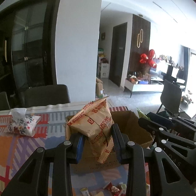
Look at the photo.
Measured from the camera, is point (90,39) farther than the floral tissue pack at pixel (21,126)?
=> yes
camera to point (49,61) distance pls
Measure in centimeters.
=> 113.9 cm
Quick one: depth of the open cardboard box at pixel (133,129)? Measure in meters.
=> 0.314 m
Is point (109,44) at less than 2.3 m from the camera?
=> no
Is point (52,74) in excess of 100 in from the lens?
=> no
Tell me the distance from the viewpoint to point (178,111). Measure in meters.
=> 0.947 m
